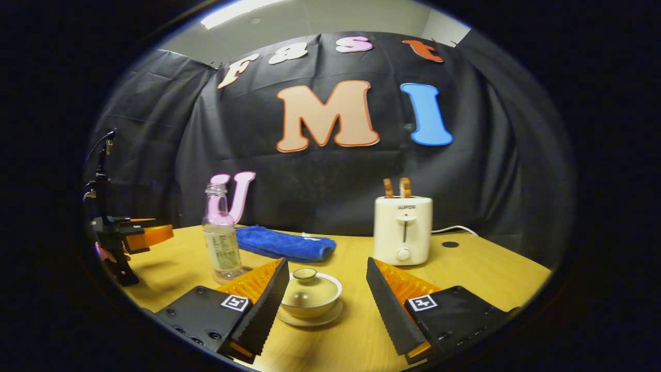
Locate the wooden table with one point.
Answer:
(485, 269)

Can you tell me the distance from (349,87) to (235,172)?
70.8cm

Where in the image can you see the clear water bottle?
(221, 242)

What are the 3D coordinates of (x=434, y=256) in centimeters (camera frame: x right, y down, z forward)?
(27.2, 19.8, 33.8)

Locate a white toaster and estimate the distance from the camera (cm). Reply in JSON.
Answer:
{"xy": [403, 230], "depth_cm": 31.4}

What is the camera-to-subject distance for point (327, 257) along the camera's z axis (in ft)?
1.344

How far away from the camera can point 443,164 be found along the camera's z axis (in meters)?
0.489

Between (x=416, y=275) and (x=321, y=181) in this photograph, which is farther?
(x=321, y=181)

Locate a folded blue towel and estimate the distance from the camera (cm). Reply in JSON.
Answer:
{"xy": [284, 244], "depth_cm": 40.1}

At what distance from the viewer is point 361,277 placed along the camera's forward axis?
0.295m

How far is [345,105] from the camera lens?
0.590 m

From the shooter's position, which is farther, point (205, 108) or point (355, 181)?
point (205, 108)

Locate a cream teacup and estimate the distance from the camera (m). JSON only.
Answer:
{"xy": [309, 297], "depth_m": 0.146}

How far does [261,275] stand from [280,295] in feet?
0.077

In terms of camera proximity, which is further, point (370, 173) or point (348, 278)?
point (370, 173)

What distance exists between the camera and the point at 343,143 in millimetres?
600

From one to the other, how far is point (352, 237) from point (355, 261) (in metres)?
0.210

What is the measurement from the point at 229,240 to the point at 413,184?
57.8 centimetres

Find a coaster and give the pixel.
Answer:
(245, 269)

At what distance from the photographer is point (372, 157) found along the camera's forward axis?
1.910ft

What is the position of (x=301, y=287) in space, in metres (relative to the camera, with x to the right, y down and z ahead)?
(-0.033, 0.128, 0.159)

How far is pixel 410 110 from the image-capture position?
20.91 inches

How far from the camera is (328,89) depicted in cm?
60.6
